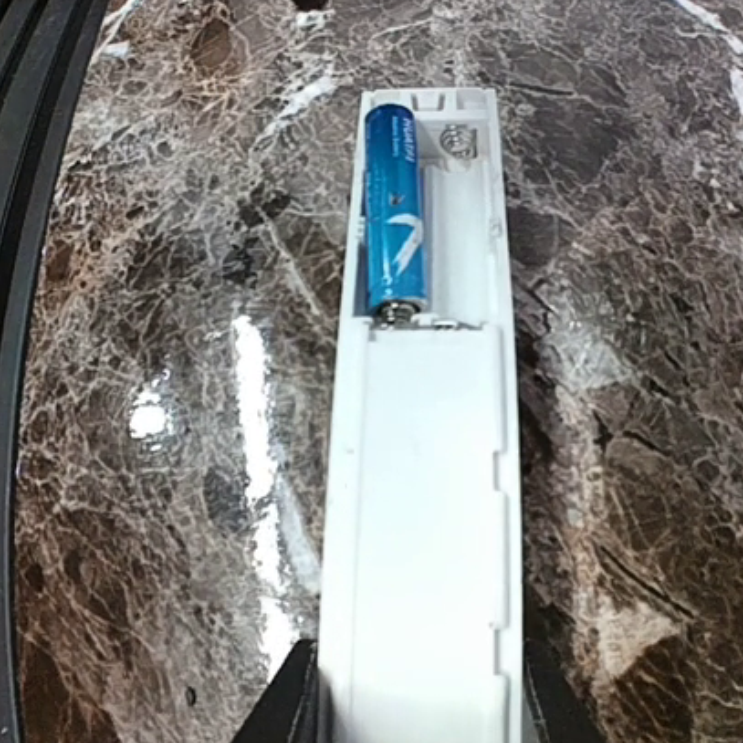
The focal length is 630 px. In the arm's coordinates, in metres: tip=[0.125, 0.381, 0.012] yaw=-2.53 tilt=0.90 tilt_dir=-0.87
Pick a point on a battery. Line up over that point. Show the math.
Battery: at (395, 232)
Where the gripper would land: (419, 670)
Offset right in the picture ~ -0.001 m
Offset up in the picture ~ 0.072 m
Picture right, in the arm's axes = (cos(yaw), sin(yaw)) = (cos(-2.53), sin(-2.53)) = (-0.819, -0.574)
Picture up, in the arm's axes = (-sin(yaw), cos(yaw)) = (0.574, -0.819)
Move = offset right * picture right + offset up * picture up = -0.001 * (-0.819, -0.574) + 0.072 * (0.574, -0.819) = (0.042, -0.058) m
Target = tip + move = (0.125, 0.381) + (0.042, -0.058) = (0.167, 0.323) m
Length of the move = sqrt(0.042**2 + (-0.058)**2) = 0.072 m
Lined up before moving (within 0.02 m)? 0.072 >= 0.02, so no
